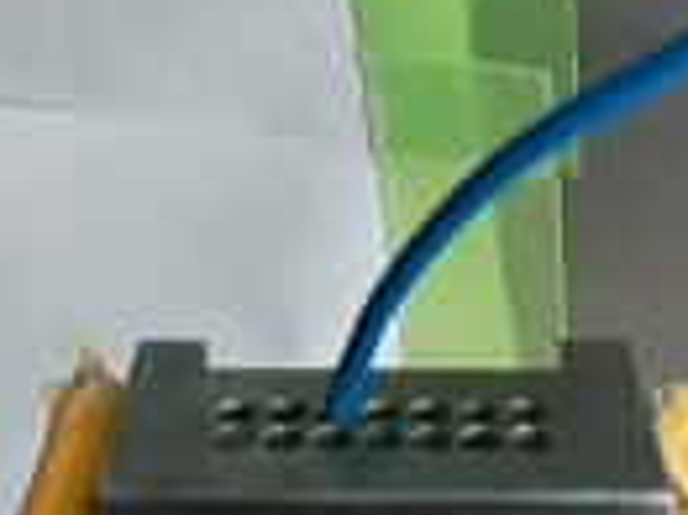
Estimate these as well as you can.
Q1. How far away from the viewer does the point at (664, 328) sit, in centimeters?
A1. roughly 33.3cm

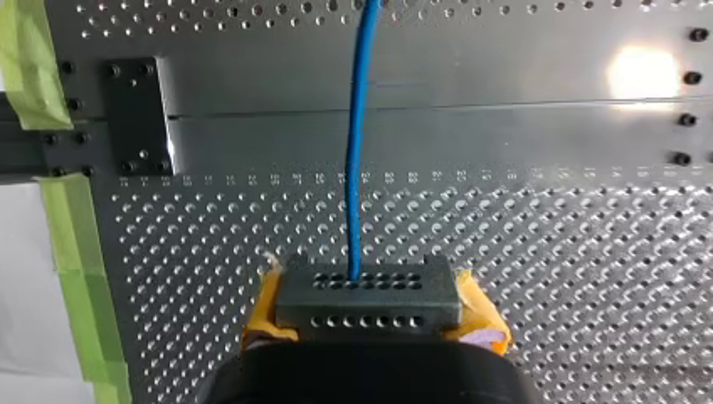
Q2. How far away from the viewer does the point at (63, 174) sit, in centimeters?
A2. roughly 46.2cm

